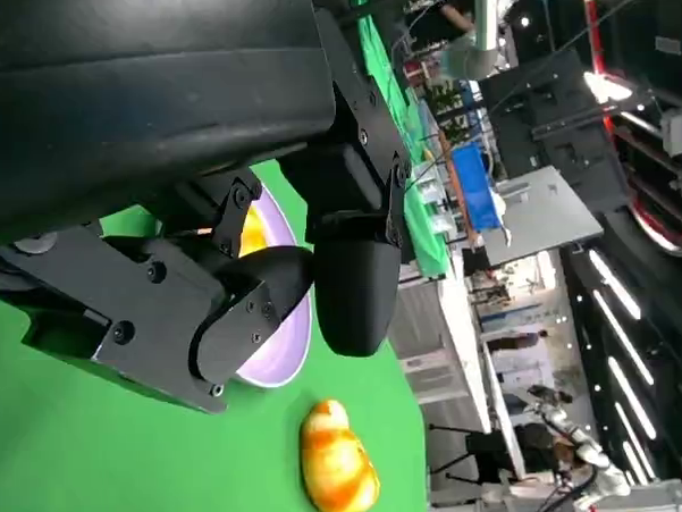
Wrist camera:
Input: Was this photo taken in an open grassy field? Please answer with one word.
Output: No
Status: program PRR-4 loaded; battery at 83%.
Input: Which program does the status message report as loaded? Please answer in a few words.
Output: Program PRR-4
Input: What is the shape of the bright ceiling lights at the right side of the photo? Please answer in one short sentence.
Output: The lights are long, narrow, straight strips.
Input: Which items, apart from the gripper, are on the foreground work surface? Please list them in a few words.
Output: Purple bowl, bread-like item
Input: the depth at the table bun near (336, 461) in mm? Number only.
Output: 358
